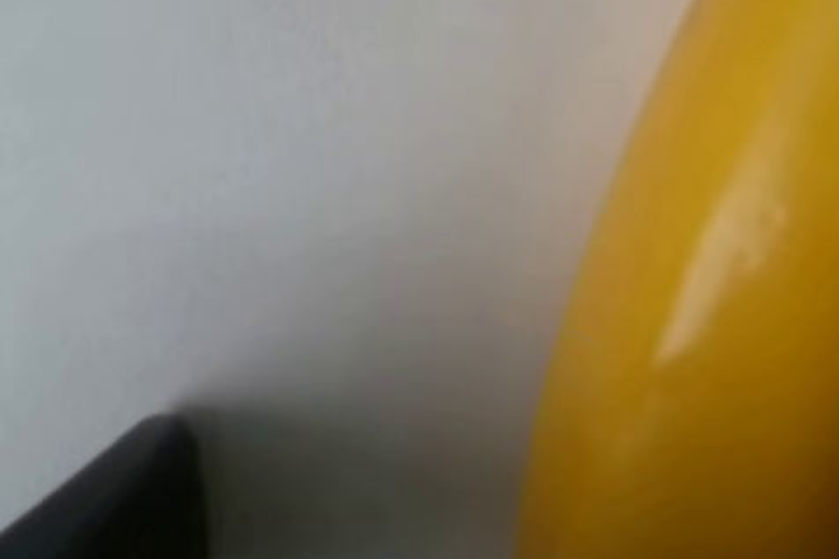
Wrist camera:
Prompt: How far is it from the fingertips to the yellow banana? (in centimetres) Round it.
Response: 5

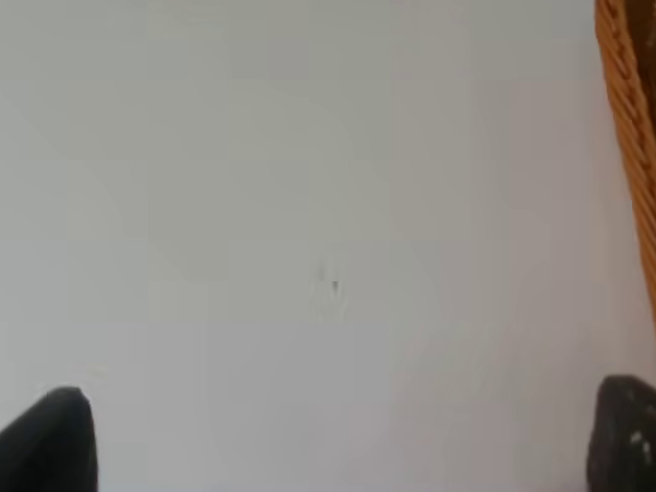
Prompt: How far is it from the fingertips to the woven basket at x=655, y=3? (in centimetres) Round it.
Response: 35

